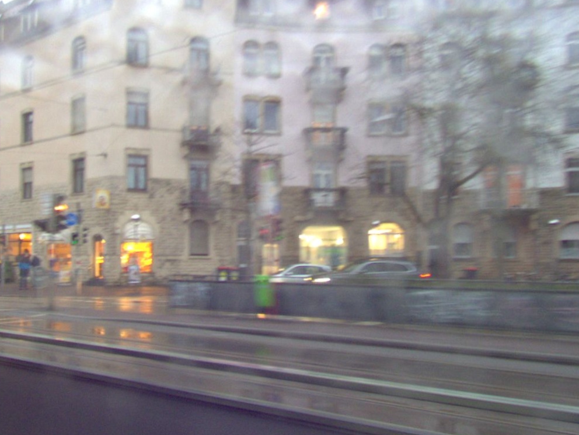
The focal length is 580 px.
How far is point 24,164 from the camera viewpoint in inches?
1369

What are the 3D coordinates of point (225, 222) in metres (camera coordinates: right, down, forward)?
(-3.71, 0.29, 33.56)

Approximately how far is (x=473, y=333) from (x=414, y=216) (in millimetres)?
25463

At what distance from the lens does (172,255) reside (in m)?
32.1

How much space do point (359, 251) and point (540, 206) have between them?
1031 centimetres

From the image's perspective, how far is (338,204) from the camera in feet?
115

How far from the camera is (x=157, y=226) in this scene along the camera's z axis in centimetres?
3185

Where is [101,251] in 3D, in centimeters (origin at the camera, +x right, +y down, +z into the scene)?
(-1032, 180, 3097)

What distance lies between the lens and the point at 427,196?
36.3 meters

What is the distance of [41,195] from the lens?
110ft

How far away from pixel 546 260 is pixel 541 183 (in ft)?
14.0

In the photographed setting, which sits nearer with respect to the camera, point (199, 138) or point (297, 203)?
point (199, 138)

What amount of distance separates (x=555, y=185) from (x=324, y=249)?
13252mm

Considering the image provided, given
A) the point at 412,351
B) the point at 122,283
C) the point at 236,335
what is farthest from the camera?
the point at 122,283

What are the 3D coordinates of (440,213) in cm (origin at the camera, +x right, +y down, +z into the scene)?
(774, -17, 3242)

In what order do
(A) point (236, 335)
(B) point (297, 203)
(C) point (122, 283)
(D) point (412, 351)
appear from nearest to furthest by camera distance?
1. (D) point (412, 351)
2. (A) point (236, 335)
3. (C) point (122, 283)
4. (B) point (297, 203)

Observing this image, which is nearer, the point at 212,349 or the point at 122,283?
the point at 212,349

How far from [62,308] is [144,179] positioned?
15.1 metres

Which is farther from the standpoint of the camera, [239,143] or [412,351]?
[239,143]

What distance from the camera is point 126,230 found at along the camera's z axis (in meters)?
30.5

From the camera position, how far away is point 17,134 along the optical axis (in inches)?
1391

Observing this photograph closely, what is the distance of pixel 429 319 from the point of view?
1162cm

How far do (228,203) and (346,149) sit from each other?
25.6ft
